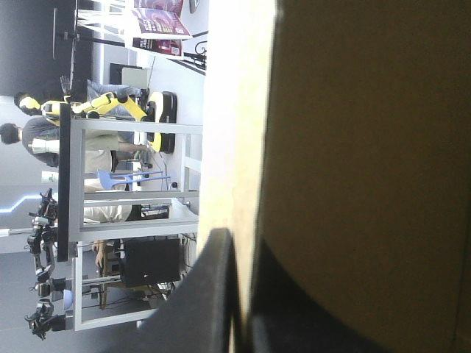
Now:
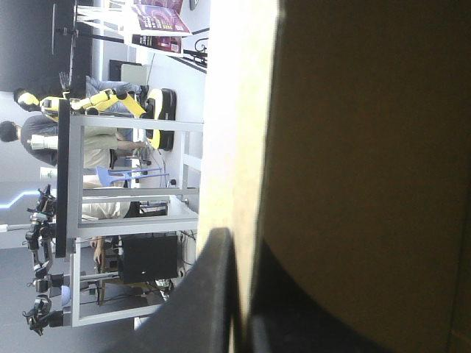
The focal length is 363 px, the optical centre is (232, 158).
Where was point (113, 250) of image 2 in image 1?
[115, 253]
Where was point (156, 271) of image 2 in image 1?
[158, 274]
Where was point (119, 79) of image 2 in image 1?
[120, 82]
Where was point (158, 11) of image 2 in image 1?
[158, 14]
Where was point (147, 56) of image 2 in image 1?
[148, 60]
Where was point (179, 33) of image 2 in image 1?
[179, 36]
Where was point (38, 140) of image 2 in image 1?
[39, 144]
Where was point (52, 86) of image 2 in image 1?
[53, 90]
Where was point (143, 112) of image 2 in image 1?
[144, 115]
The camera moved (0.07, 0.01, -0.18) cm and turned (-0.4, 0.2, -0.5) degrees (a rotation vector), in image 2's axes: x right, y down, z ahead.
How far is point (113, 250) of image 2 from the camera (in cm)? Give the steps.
Same point in image 1: (115, 253)
Lens distortion: small
Corrected for the turn = (115, 253) rotated by (0.4, -0.2, 0.5) degrees = (113, 249)
Shift in y = 249 − 250 = -1 px, too small to triangulate
Estimated depth ≈ 367.0 cm
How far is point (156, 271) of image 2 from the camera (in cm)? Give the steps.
Same point in image 1: (158, 274)
Lens distortion: small
Corrected for the turn = (158, 274) rotated by (0.4, -0.2, 0.5) degrees = (156, 271)
Shift in x = 156 − 156 = 0 px, too small to triangulate
Estimated depth ≈ 357.6 cm
